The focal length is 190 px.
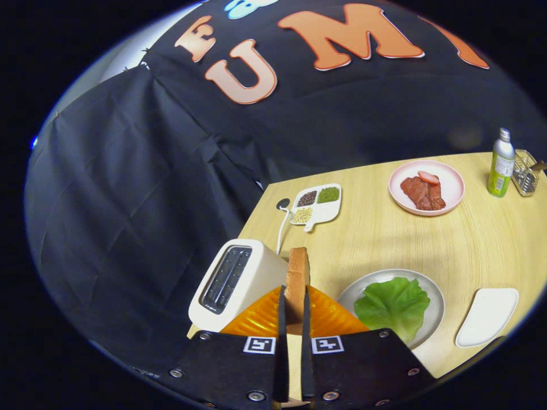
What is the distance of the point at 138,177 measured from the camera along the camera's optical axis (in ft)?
2.328

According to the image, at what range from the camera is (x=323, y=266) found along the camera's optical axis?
38.3 cm

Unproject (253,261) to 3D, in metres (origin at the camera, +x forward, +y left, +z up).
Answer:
(0.283, 0.034, -0.101)

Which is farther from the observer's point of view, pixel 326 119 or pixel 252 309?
pixel 326 119

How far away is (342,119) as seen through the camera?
557mm

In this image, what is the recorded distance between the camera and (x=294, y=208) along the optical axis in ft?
1.905

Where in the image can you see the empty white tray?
[486,316]

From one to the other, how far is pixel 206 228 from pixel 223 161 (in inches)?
17.06

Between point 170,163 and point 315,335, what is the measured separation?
998 millimetres

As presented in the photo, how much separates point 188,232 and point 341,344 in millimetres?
972

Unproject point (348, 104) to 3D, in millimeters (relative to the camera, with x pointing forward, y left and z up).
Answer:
(491, -233, 383)

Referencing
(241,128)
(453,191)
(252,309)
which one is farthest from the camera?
(241,128)

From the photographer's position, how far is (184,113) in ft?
2.776

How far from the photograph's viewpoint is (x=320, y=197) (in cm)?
55.2

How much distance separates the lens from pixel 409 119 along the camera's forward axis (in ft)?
1.355

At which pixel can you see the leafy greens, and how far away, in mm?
(393, 307), 206 mm

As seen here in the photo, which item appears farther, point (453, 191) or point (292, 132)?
point (292, 132)

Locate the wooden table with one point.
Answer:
(466,245)

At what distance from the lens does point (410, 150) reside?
49.7 centimetres

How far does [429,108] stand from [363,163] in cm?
38.4

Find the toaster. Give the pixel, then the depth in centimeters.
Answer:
(232, 282), 27.3 centimeters

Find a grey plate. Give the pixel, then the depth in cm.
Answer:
(434,296), 17.5 cm
